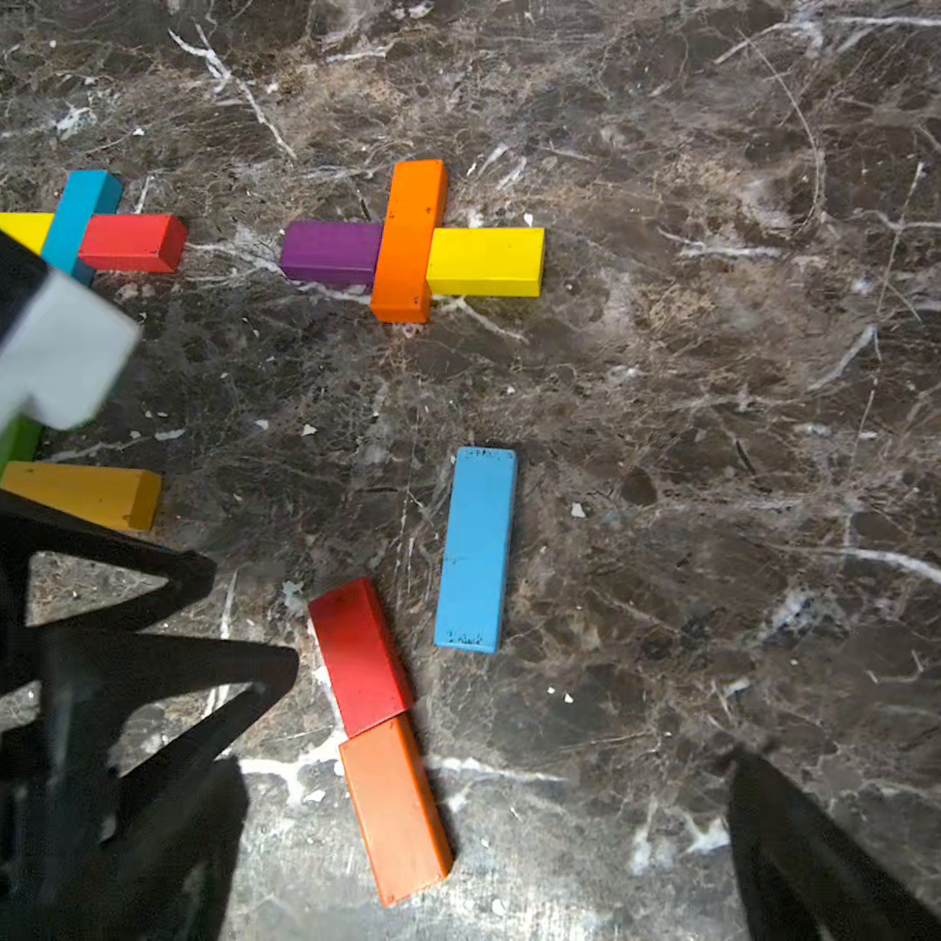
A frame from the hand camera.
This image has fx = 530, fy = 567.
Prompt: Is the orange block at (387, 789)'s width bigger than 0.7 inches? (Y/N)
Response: Y

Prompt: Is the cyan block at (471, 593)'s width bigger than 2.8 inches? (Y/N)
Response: N

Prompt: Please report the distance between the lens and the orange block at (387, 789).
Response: around 8.8 inches

